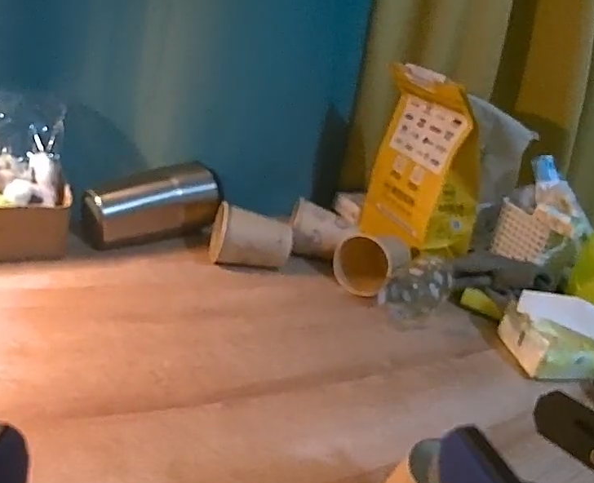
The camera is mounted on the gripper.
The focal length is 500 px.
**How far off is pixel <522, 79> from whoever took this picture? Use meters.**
0.80 meters, roughly.

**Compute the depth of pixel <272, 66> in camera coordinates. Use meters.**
Roughly 0.65 meters from the viewpoint.

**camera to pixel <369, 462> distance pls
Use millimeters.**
Close to 346 millimeters.

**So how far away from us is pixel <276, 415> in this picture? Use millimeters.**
It's 370 millimeters away.

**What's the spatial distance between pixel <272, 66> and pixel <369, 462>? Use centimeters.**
I'd say 51 centimeters.

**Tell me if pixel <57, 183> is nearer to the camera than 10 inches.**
No

